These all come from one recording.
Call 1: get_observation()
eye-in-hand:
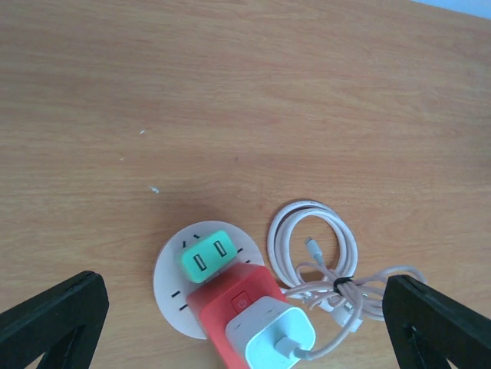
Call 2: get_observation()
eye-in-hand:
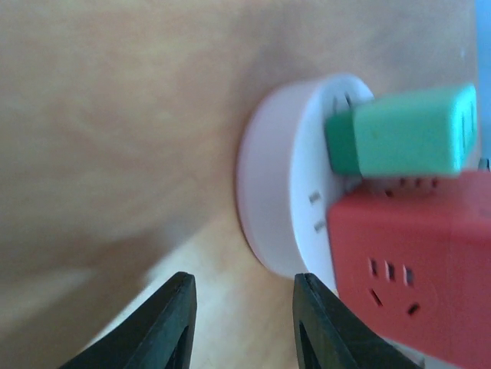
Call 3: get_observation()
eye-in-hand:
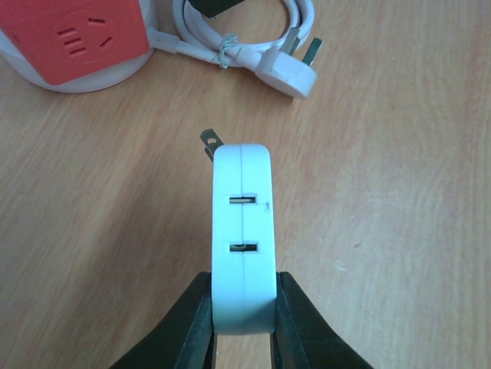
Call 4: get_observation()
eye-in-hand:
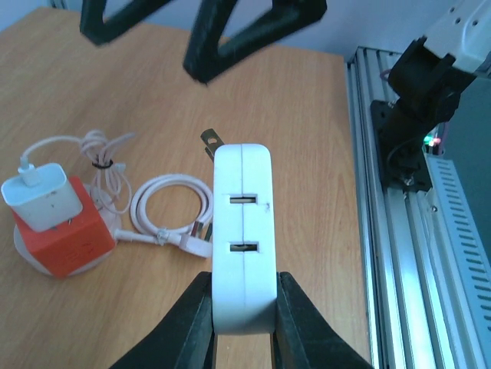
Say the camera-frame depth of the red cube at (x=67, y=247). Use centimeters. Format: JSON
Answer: {"value_cm": 25.8}
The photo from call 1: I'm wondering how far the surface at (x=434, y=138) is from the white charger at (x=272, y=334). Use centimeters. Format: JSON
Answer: {"value_cm": 39.5}
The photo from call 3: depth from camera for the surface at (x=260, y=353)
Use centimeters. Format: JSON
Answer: {"value_cm": 15.7}
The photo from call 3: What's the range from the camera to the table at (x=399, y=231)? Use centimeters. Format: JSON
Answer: {"value_cm": 18.6}
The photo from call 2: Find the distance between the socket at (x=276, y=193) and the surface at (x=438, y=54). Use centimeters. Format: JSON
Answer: {"value_cm": 35.2}
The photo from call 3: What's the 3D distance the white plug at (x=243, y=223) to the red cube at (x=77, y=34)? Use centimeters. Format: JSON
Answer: {"value_cm": 12.6}
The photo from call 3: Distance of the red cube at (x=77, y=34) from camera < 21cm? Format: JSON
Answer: {"value": true}
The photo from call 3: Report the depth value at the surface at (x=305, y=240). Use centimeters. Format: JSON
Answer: {"value_cm": 17.8}
